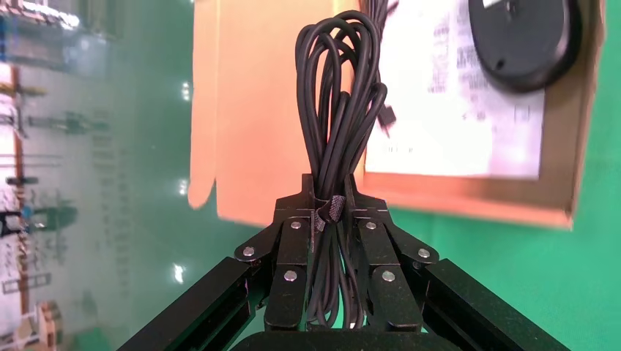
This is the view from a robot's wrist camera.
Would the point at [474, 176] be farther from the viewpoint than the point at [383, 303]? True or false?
True.
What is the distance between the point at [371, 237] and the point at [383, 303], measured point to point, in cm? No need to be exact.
Roughly 3 cm.
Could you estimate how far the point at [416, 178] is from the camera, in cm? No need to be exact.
Roughly 28 cm.
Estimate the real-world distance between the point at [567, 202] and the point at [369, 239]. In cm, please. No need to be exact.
Roughly 18 cm.
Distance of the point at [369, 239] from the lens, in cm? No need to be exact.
Roughly 11 cm.
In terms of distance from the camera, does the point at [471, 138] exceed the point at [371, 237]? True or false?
True.
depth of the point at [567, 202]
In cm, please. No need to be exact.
Roughly 22 cm.
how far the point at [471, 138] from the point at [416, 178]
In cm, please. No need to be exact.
Roughly 6 cm.
